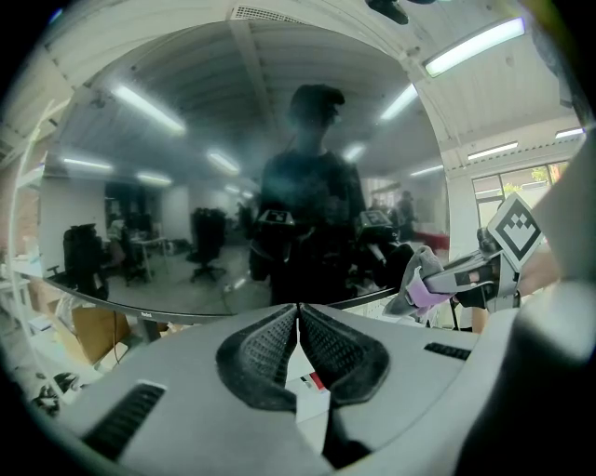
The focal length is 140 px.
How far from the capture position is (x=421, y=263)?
18.3 centimetres

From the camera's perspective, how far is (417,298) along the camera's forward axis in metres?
0.171
